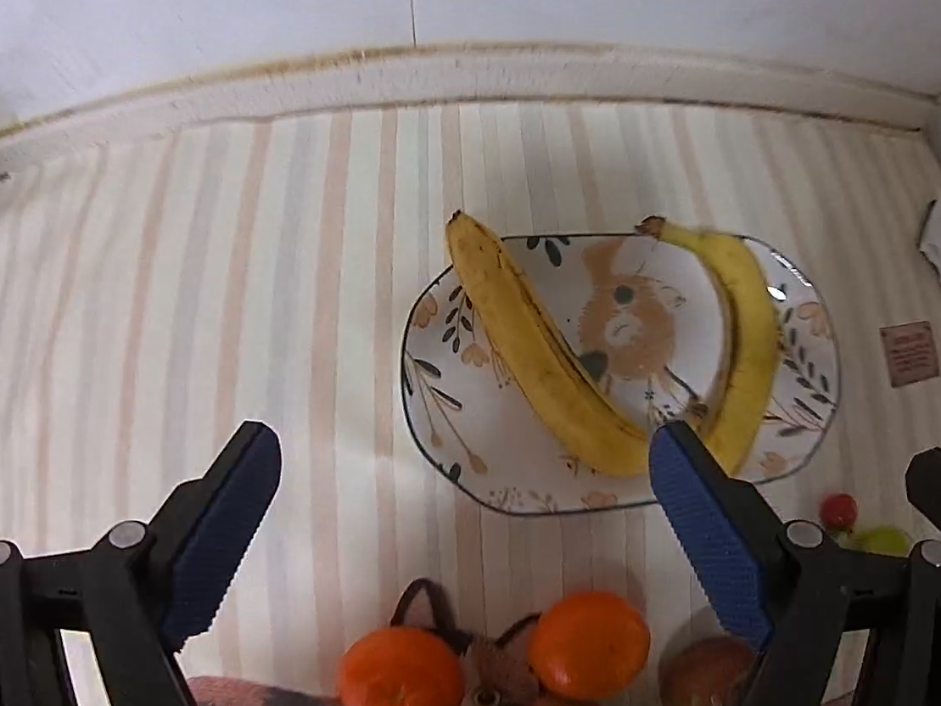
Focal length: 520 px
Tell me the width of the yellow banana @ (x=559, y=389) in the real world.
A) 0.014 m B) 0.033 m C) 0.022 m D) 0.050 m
B
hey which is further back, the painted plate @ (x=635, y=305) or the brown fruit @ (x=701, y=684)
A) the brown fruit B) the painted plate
B
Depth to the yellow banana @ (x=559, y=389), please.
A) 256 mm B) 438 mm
A
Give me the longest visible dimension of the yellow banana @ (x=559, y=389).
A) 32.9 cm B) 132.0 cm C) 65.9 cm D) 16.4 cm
D
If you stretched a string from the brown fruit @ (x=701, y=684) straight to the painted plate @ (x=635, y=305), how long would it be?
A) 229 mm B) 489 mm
A
